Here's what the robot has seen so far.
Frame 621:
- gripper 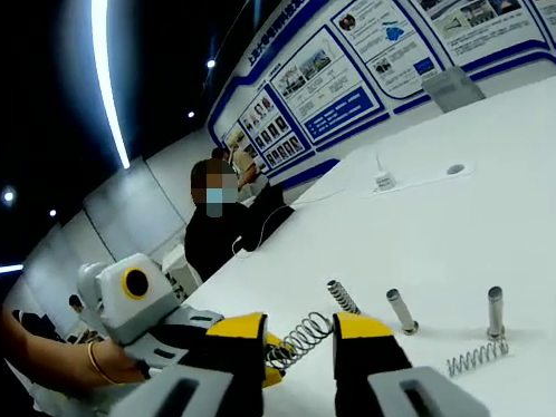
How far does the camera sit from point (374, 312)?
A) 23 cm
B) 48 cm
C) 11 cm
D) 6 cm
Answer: A
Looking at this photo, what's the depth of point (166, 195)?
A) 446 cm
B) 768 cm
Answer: A
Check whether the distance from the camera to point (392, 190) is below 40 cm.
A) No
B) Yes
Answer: A
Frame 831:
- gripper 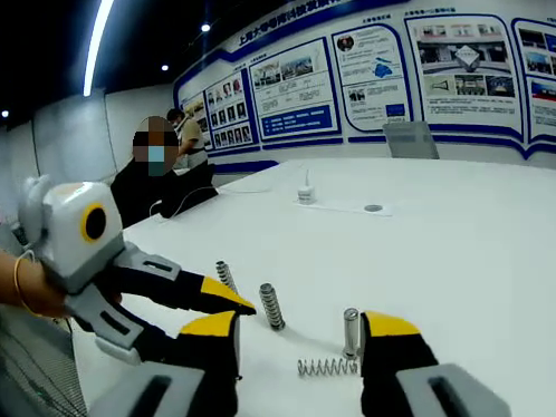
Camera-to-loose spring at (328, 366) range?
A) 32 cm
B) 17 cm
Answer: B
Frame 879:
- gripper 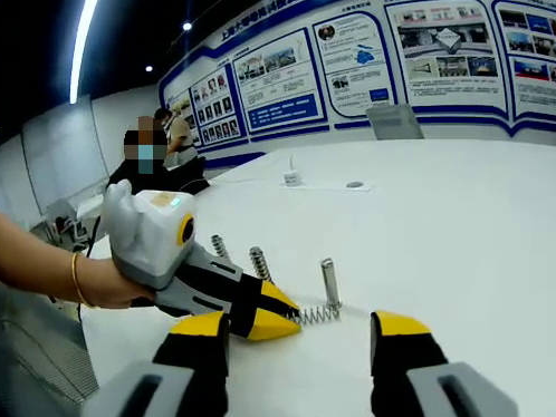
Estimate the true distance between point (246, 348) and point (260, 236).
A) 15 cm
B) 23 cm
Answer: B
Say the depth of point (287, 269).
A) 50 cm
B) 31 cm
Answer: B
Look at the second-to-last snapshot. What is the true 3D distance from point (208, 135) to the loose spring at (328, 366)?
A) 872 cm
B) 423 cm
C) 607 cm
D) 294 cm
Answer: B
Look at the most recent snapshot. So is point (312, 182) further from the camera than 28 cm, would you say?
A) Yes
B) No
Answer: A
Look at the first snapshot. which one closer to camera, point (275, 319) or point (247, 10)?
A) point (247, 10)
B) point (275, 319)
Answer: B
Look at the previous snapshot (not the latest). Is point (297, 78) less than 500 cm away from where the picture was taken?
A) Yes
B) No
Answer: A
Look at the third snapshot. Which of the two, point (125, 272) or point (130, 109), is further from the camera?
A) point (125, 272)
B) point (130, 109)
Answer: B
